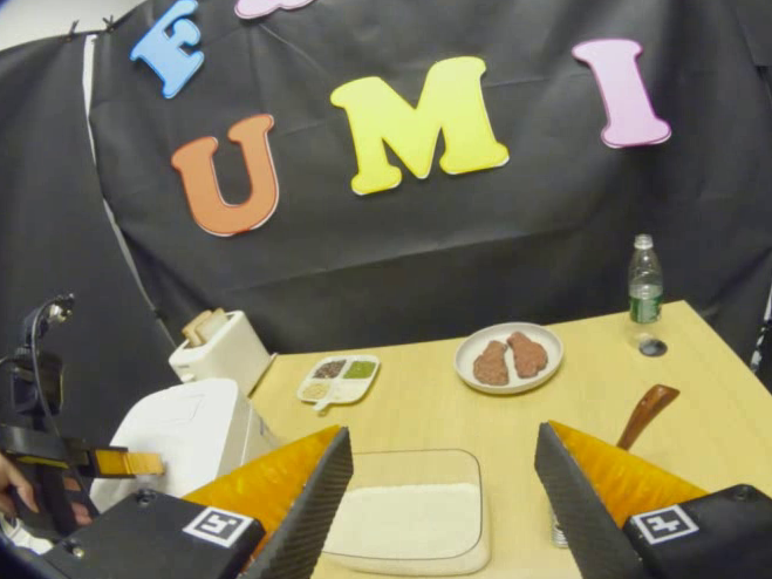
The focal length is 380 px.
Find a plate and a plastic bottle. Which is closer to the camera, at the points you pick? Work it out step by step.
Plate: at (497, 332), depth ≈ 75.5 cm
Plastic bottle: at (648, 285), depth ≈ 56.2 cm
Compare the depths: 56.2 < 75.5
Closer: plastic bottle
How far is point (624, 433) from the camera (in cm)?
30.2
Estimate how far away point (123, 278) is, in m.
0.73
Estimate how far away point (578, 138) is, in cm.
73.3
